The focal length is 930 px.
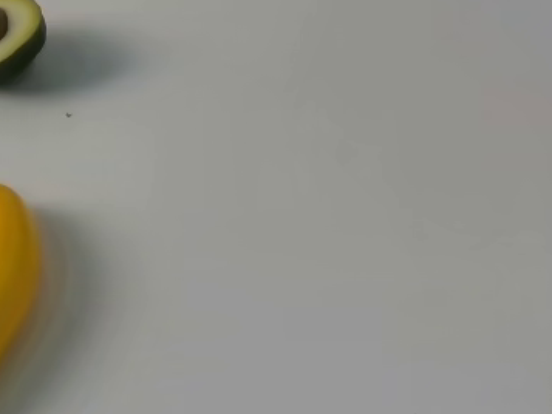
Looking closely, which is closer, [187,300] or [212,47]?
[187,300]

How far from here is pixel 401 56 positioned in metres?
0.56

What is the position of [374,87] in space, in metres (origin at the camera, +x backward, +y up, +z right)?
(-0.538, 0.070, 0.057)

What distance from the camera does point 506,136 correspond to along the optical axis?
50.7cm

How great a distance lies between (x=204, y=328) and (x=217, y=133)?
0.422ft

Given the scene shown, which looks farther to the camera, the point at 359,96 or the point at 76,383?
the point at 359,96

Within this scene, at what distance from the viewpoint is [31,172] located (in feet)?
1.68

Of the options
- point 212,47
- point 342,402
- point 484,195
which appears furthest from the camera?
point 212,47

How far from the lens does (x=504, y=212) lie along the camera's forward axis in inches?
18.63

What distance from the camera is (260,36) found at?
574 mm

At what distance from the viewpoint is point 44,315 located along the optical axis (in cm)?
44.9

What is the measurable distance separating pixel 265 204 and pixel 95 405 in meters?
0.14

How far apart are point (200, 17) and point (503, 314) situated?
0.28 m

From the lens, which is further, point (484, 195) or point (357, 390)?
point (484, 195)

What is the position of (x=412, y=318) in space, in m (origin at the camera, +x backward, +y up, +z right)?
(-0.435, -0.052, 0.063)

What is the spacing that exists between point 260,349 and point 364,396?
5.2cm

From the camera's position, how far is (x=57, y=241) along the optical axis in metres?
0.48

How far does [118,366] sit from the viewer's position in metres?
0.43

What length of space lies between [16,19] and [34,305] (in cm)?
17.9

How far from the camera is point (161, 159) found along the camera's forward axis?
1.678 ft

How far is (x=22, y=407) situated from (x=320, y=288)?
14.7 cm

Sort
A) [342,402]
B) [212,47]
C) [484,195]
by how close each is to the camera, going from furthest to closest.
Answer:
1. [212,47]
2. [484,195]
3. [342,402]

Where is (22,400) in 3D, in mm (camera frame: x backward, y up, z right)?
(-421, -87, -113)
